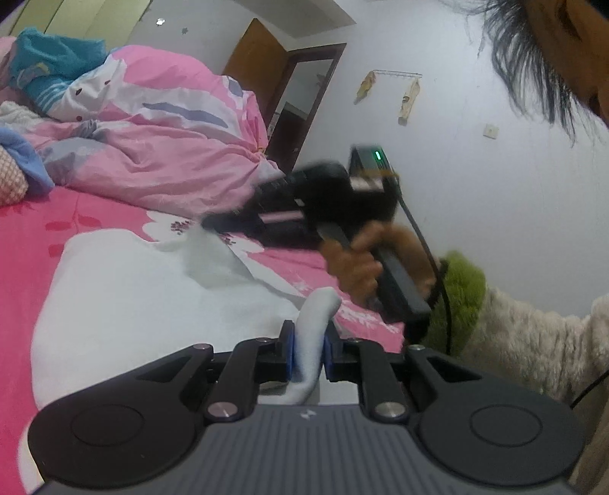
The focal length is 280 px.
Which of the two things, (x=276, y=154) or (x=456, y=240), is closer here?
(x=456, y=240)

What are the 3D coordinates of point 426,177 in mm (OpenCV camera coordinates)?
(731, -510, 1566)

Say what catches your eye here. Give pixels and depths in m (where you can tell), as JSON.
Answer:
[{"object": "white garment", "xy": [126, 289]}, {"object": "crumpled pink duvet", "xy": [160, 145], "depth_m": 0.605}]

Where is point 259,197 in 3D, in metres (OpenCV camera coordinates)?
(-0.042, -0.056, 0.244)

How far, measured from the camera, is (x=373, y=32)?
1844 millimetres

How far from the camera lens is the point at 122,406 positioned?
0.174 feet

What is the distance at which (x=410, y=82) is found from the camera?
1.645m

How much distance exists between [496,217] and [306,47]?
8.319 feet

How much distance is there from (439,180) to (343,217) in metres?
1.527

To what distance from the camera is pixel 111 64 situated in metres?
0.527

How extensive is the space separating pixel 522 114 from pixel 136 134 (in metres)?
1.889

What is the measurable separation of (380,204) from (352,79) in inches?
89.88

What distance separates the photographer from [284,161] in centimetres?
256.0

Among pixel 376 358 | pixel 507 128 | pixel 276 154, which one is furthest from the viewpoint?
pixel 276 154

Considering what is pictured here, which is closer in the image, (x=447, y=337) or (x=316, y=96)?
(x=447, y=337)

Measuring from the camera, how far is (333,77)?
2.119 metres

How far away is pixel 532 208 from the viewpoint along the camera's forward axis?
113.4 cm

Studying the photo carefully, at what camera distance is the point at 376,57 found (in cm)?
183.4
